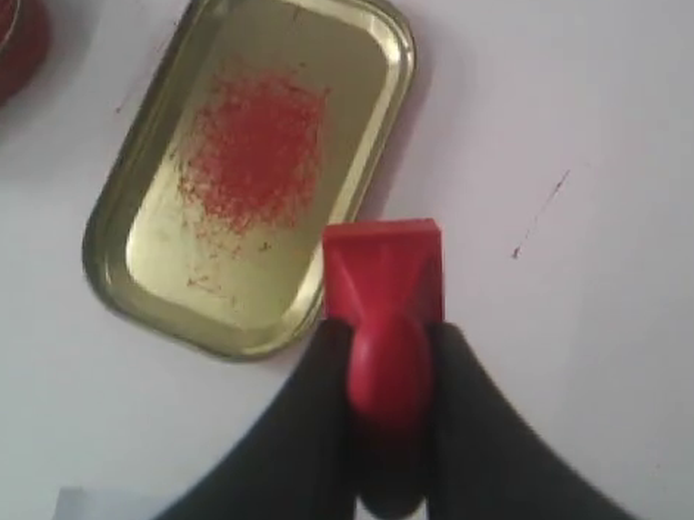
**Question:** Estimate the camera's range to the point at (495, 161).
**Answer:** 26 cm

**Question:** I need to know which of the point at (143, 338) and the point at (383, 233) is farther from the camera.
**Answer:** the point at (143, 338)

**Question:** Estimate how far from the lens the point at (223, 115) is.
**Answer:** 27 cm

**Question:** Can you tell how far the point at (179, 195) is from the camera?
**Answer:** 27 cm

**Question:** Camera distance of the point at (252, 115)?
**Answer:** 27 cm

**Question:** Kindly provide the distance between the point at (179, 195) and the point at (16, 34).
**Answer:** 9 cm

